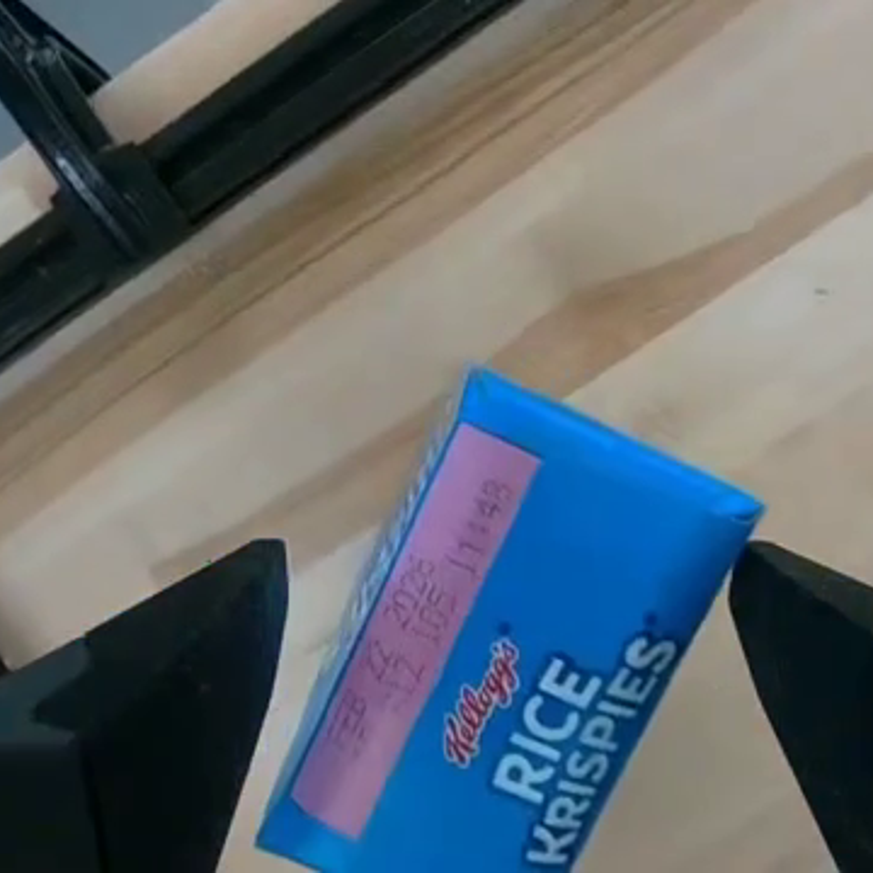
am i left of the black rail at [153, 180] no
